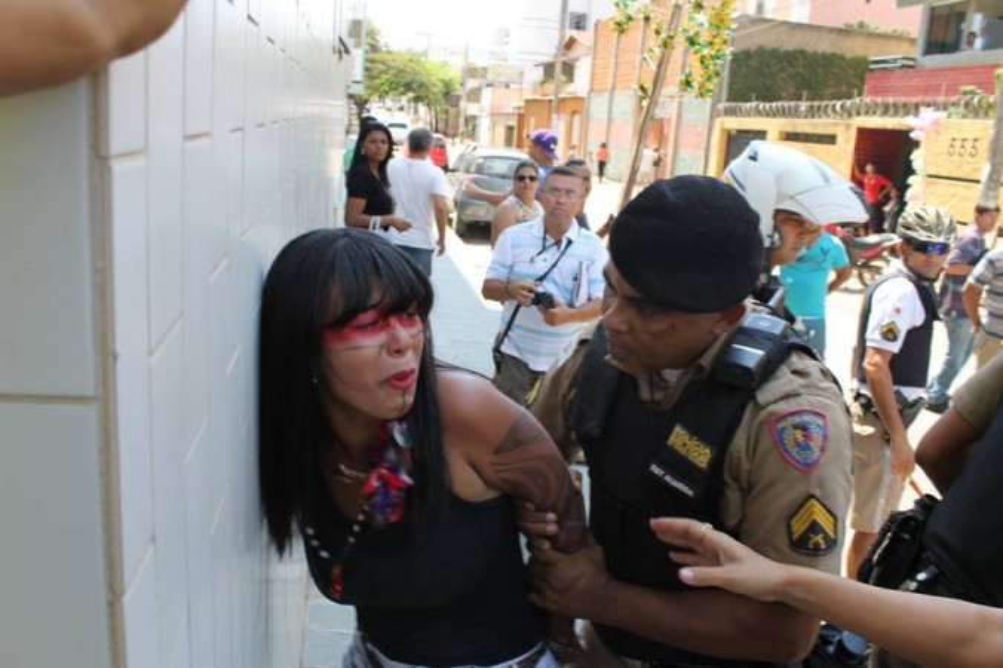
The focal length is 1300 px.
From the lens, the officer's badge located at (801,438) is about 2.05 m away.
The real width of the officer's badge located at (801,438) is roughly 0.09 m.
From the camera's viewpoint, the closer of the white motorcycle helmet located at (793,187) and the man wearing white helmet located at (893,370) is the white motorcycle helmet.
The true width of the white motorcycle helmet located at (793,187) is 0.24 m.
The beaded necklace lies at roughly 2.11 m from the camera.
